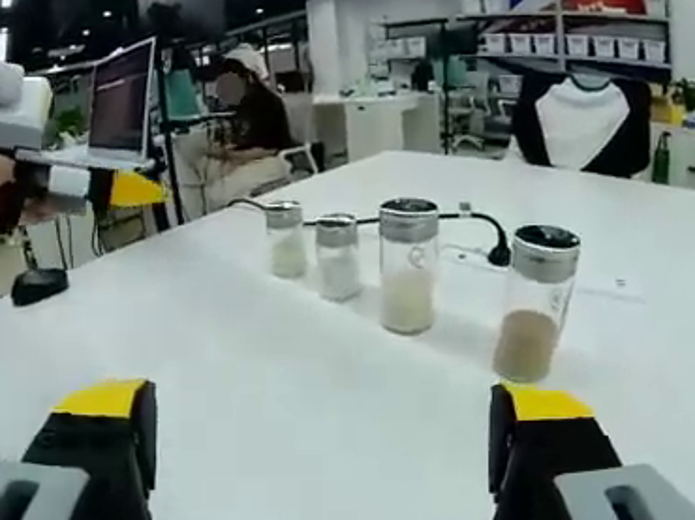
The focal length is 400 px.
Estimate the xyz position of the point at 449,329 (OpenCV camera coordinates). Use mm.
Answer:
(103, 71, 386)

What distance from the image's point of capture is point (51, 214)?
0.895 feet

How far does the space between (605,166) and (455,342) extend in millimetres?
833

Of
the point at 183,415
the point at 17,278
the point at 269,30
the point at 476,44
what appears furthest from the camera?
the point at 269,30

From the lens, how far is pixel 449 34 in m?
3.248

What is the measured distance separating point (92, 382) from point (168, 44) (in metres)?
1.897

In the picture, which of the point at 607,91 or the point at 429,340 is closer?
the point at 429,340

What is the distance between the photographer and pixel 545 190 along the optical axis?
76.2 centimetres

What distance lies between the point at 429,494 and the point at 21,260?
336.0cm

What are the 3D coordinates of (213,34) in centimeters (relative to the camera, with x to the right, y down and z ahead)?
(-67.1, -112.4, 167.5)

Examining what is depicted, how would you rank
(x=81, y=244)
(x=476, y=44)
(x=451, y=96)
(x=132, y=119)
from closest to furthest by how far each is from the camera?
(x=132, y=119), (x=81, y=244), (x=476, y=44), (x=451, y=96)

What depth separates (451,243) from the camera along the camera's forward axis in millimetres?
567

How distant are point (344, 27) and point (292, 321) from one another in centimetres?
646.5

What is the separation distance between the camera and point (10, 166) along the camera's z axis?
0.218 m

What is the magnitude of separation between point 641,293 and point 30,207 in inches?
25.55

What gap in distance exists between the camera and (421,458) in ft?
0.822

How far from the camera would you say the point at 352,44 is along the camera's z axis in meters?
5.698

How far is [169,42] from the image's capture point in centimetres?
163.0

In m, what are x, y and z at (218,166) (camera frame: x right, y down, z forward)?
(-0.718, -0.516, 2.082)

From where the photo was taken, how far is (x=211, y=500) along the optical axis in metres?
0.219

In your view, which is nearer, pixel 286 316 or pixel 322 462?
pixel 322 462

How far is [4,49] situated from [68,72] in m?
1.109
